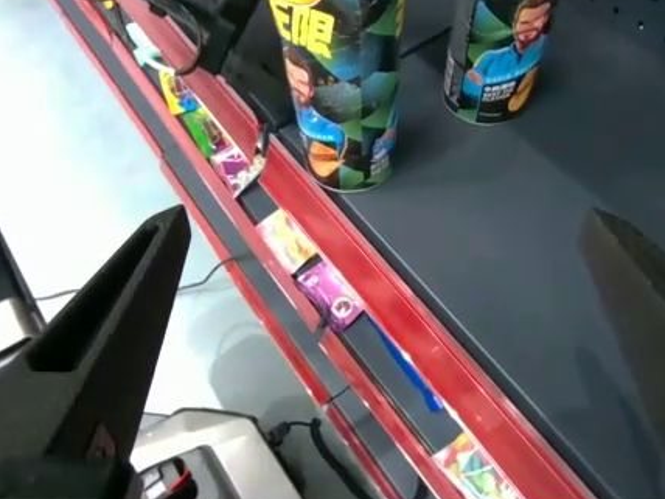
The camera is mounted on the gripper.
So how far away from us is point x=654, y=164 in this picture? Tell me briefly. Point x=654, y=164 sits about 13.8 in away.
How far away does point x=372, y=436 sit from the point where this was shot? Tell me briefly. 41.0 in or so.
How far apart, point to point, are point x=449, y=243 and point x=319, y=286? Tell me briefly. I get 17.7 in.
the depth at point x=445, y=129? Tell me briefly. 14.9 in from the camera.
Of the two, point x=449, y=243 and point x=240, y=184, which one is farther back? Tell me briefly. It's point x=240, y=184.
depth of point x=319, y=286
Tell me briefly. It's about 30.1 in away.
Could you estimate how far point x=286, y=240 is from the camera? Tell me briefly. 32.0 in or so.
